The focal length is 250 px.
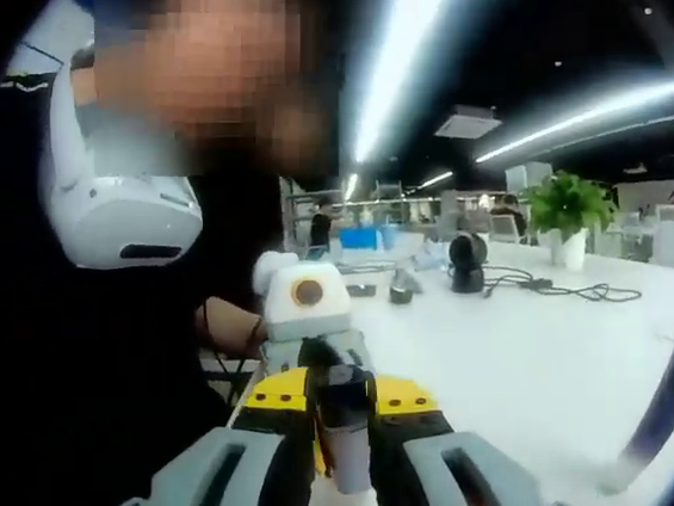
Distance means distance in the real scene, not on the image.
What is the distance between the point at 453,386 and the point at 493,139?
4.70m

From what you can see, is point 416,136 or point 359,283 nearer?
point 359,283

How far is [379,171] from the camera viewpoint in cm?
540.5

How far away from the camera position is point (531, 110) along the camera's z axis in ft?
7.78

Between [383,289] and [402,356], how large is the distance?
1.134 ft

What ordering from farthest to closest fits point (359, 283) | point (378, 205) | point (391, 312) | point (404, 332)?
point (378, 205) > point (359, 283) > point (391, 312) > point (404, 332)

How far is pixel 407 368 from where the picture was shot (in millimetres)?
272

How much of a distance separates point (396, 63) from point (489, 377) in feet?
9.26

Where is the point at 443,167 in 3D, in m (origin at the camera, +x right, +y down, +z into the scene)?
(2.268, -1.844, 4.894)

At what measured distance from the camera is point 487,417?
15.9 cm

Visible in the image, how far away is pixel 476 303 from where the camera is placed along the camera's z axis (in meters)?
0.45

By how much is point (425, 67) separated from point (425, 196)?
328.0cm

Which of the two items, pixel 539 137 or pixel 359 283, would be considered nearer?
pixel 359 283

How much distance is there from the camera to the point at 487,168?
4.07 meters

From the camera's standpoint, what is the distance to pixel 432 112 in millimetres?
3142

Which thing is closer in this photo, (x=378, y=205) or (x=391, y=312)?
(x=391, y=312)

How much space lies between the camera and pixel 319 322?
0.20 m

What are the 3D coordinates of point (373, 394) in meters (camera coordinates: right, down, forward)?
(0.013, 0.053, 0.084)

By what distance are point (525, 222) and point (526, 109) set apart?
5.669 ft

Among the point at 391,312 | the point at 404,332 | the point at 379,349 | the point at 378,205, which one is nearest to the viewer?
the point at 379,349

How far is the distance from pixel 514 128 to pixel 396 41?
2675 mm

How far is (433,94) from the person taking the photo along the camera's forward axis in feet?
8.79

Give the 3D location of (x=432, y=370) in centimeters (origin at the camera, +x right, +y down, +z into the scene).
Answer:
(10.9, 13.7, 25.6)
